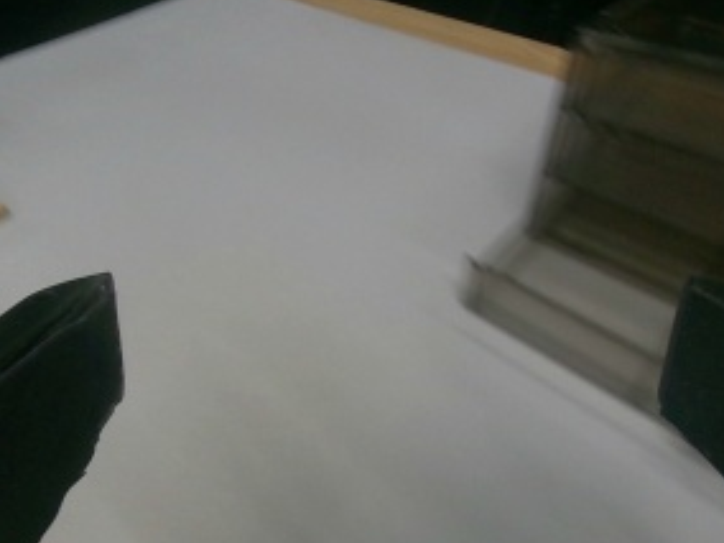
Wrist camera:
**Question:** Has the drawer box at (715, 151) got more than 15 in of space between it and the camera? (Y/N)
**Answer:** N

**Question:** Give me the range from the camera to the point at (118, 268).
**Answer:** 10.9 in

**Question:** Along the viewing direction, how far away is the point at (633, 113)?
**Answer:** 8.7 in

